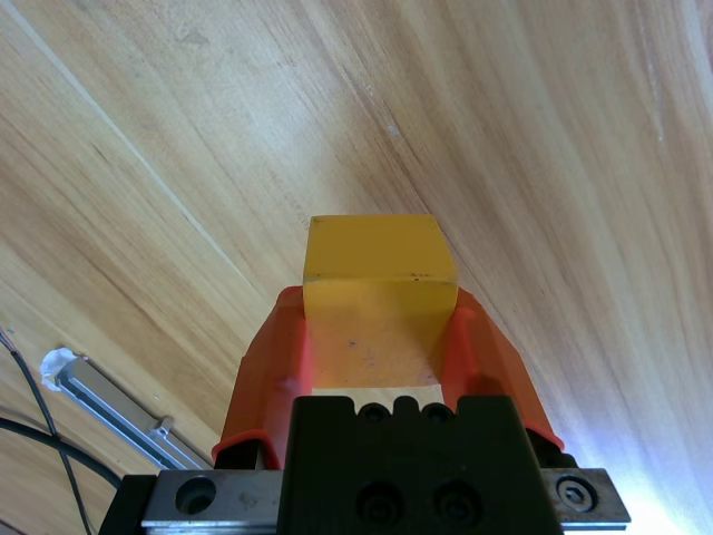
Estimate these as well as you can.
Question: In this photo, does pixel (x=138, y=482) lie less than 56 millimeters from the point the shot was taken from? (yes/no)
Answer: No

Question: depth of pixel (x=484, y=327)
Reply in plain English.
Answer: Approximately 116 millimeters.

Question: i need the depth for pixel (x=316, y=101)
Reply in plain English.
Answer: Approximately 179 millimeters.

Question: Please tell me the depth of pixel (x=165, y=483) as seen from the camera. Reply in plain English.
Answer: Its depth is about 78 millimeters.

